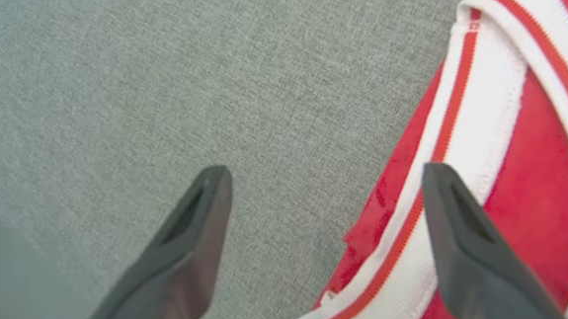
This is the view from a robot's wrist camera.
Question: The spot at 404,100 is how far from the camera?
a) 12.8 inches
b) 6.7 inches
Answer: b

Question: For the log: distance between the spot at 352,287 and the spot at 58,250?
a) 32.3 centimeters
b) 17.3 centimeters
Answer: b

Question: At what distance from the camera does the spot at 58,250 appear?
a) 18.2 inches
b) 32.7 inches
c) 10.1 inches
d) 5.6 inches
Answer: c

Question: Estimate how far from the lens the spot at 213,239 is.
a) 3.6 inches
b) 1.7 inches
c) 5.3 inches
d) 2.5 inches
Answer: a

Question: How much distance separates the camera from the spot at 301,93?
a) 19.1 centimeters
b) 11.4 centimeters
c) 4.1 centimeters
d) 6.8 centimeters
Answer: a

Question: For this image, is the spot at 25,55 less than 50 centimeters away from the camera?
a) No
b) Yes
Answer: b

